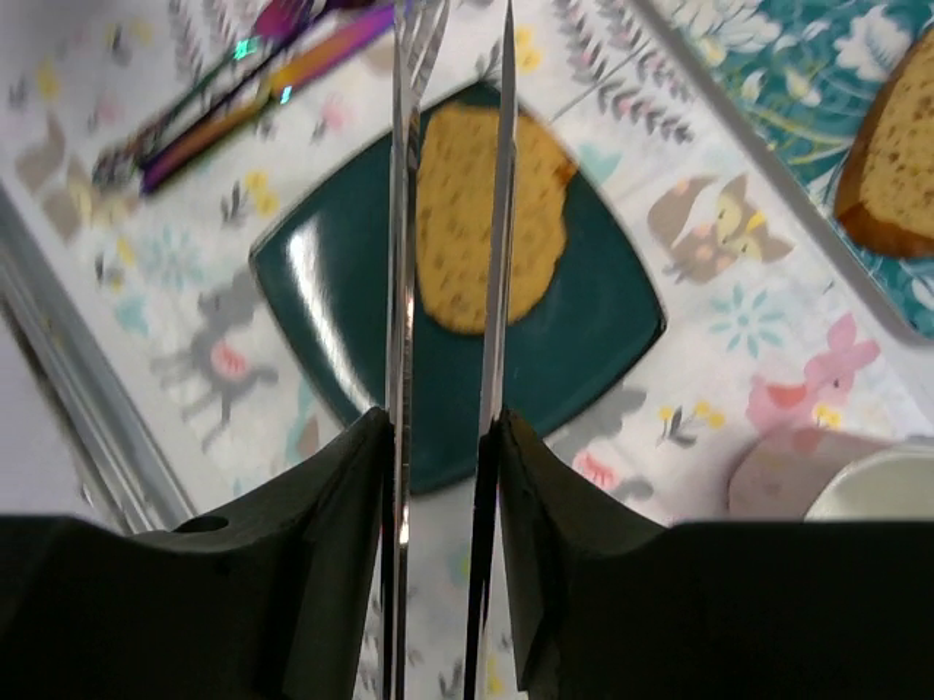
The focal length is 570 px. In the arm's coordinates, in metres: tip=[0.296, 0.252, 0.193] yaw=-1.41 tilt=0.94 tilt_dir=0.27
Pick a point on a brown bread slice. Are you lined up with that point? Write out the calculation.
Brown bread slice: at (883, 207)
Spot straight below the gripper: (500, 402)
Offset right in the image: about 0.187 m
Offset up in the image: about 0.097 m
Image right, in the arm's axes = (cos(yaw), sin(yaw)) = (cos(-1.41), sin(-1.41)) = (0.160, -0.987)
Image up, in the arm's axes = (-sin(yaw), cos(yaw)) = (0.987, 0.160)
Move = offset right * image right + offset up * image up = 0.187 * (0.160, -0.987) + 0.097 * (0.987, 0.160) = (0.126, -0.169) m
Goal = tip + move = (0.296, 0.252) + (0.126, -0.169) = (0.422, 0.083) m
Length of the move = sqrt(0.126^2 + (-0.169)^2) = 0.211 m
Lined up (within 0.02 m)? 0.211 >= 0.02, so no
